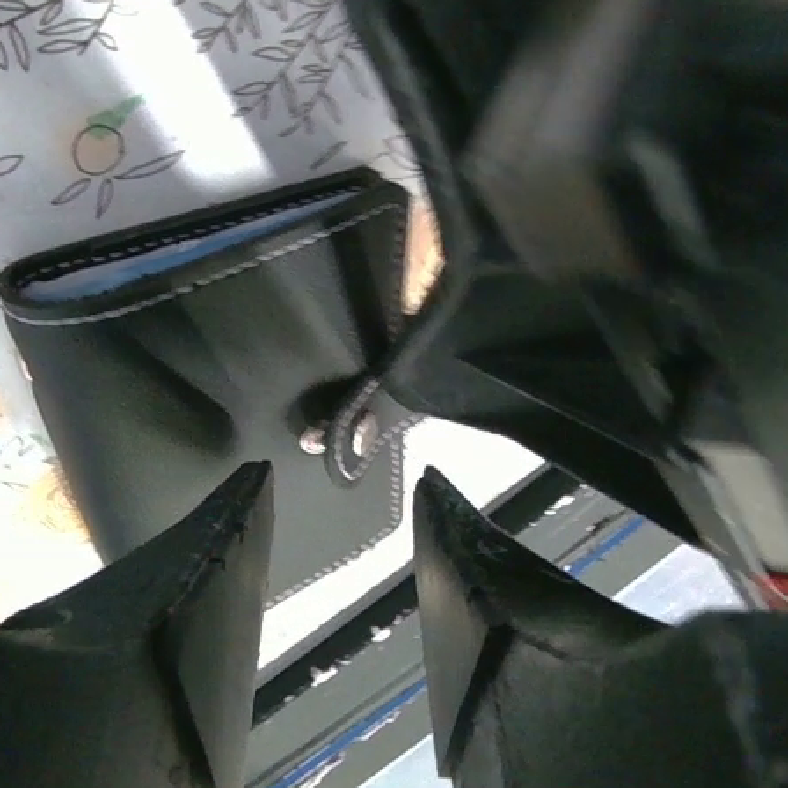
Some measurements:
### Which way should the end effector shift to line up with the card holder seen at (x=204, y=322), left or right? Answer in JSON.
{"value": "left"}

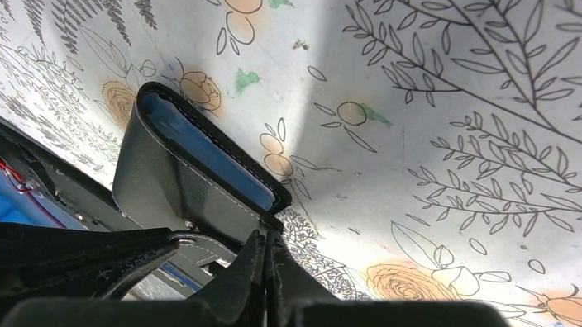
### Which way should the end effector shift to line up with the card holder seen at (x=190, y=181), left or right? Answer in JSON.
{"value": "left"}

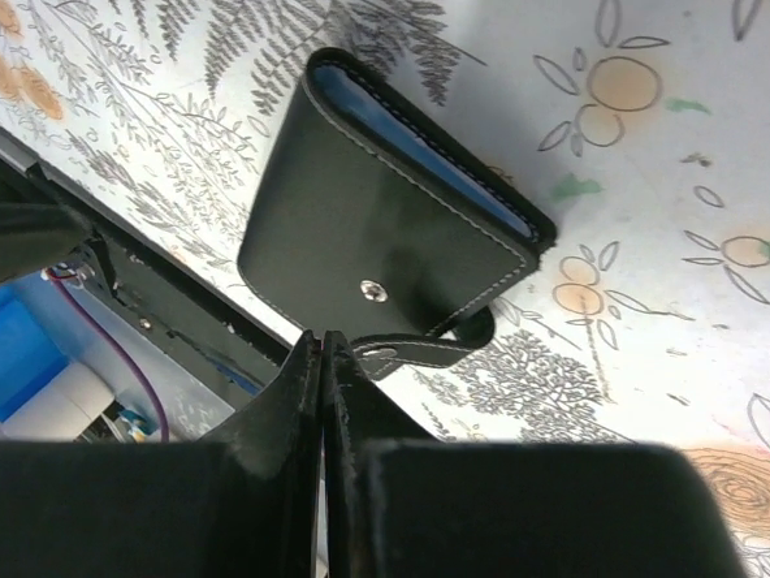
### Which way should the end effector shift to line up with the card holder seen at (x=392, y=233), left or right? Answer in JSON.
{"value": "right"}

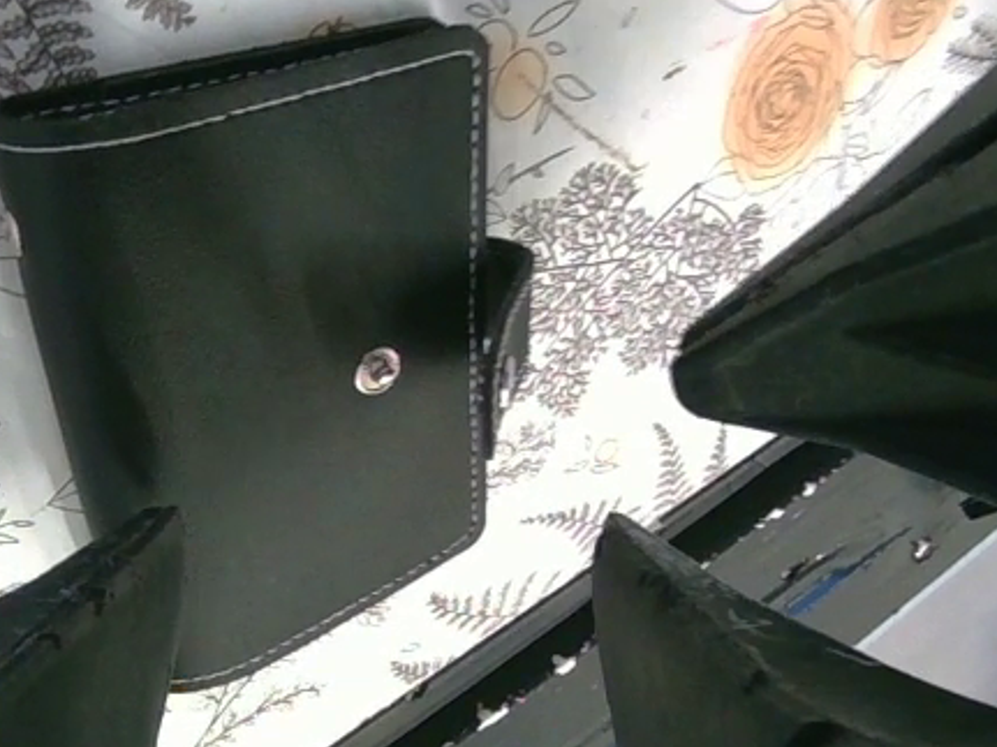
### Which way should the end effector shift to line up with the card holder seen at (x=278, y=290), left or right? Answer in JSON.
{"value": "left"}

